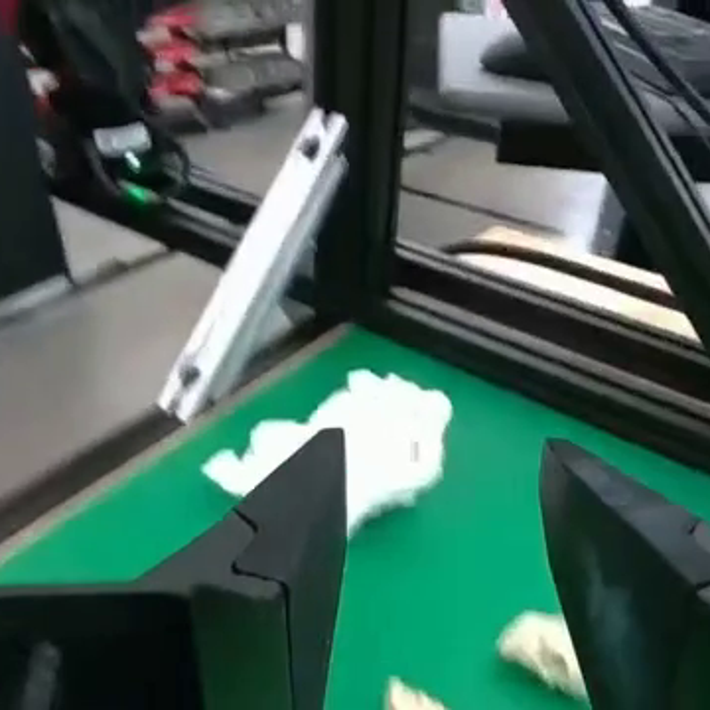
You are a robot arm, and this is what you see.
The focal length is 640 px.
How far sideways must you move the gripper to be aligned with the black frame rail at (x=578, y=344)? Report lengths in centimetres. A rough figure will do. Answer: 9 right
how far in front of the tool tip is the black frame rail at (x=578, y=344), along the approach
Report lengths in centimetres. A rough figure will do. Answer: 21
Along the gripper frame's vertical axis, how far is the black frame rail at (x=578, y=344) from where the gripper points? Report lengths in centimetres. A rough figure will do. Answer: 5 down
